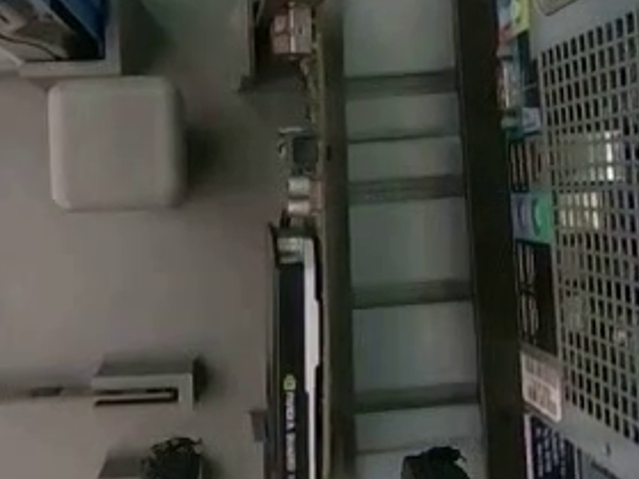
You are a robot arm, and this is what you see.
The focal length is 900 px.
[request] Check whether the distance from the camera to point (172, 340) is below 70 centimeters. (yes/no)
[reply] yes
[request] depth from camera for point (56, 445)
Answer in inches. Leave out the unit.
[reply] 13.1
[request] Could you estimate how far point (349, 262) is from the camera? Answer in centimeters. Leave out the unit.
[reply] 34.4
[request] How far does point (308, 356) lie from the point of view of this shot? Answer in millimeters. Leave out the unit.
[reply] 263
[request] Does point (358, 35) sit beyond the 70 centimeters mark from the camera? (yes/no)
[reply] no
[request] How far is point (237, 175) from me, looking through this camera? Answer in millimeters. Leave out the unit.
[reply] 335
